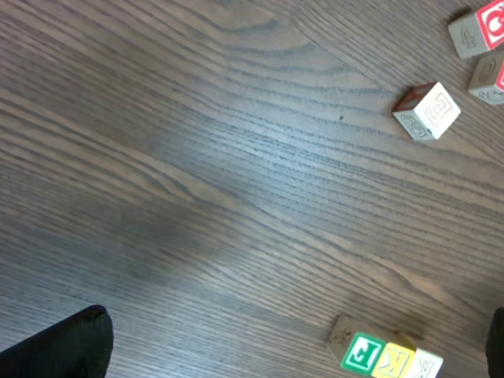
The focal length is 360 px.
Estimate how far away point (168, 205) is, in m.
0.245
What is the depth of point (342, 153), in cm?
27.6
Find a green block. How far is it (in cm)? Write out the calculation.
Location: (366, 347)
Edge pixels: (354, 371), (371, 336)
Size in the image = √((371 - 354)² + (371 - 336)²) = 39 px
Actual size ≈ 3.0 cm
Depth = focal length × actual size / size in the image = 360 × 3.0 / 39 = 27.7 cm
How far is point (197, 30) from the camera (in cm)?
23.5
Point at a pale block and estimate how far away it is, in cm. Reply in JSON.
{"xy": [428, 111], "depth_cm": 25.8}
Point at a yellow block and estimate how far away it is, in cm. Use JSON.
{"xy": [393, 365], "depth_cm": 28.1}
